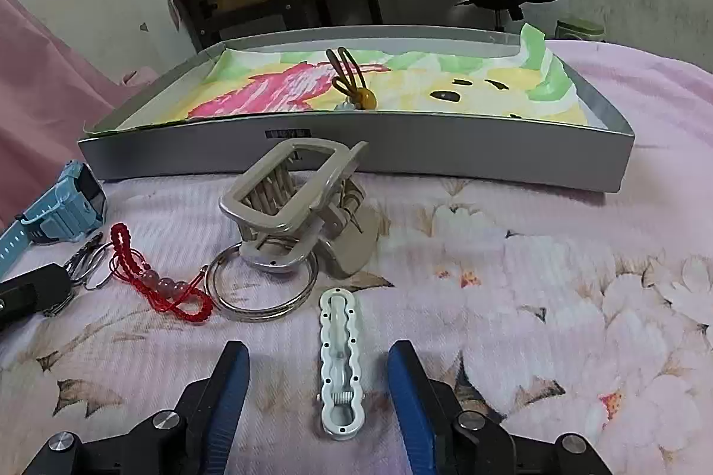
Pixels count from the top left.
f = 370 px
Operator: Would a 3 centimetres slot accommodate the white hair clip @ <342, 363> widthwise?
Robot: yes
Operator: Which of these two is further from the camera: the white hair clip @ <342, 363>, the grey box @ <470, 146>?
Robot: grey box
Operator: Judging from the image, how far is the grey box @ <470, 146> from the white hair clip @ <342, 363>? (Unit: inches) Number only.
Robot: 4.5
